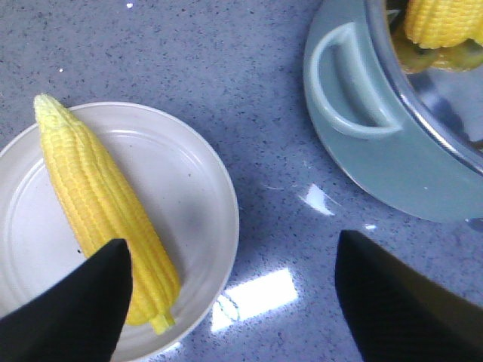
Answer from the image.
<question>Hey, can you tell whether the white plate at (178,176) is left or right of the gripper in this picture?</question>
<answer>Left</answer>
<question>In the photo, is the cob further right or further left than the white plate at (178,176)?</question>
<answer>Left</answer>
